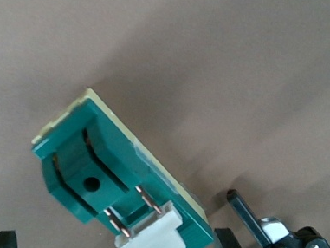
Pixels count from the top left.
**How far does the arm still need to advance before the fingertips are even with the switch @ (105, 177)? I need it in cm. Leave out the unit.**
0.5

